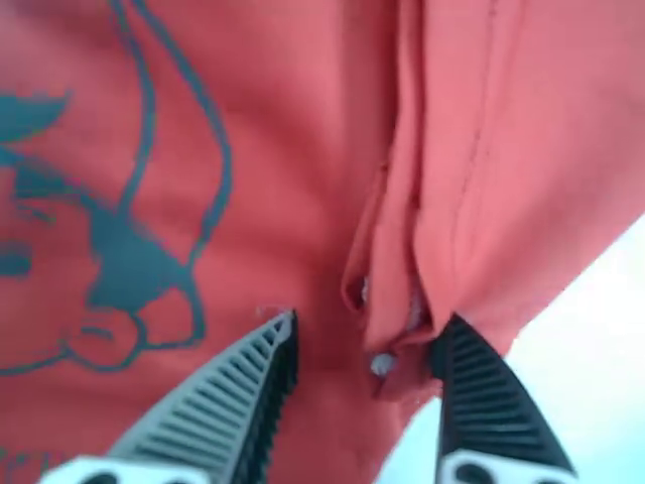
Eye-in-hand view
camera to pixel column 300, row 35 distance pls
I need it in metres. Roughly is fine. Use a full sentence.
Looking through the camera, pixel column 300, row 35 is about 0.10 metres away.

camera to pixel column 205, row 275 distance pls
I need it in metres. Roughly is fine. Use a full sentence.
Looking through the camera, pixel column 205, row 275 is about 0.13 metres away.

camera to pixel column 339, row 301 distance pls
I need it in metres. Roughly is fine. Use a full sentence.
Looking through the camera, pixel column 339, row 301 is about 0.13 metres away.

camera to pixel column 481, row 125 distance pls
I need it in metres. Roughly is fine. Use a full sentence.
Looking through the camera, pixel column 481, row 125 is about 0.11 metres away.

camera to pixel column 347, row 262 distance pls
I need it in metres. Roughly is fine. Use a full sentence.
Looking through the camera, pixel column 347, row 262 is about 0.12 metres away.

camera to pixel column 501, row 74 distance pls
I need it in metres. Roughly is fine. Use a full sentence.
Looking through the camera, pixel column 501, row 74 is about 0.10 metres away.

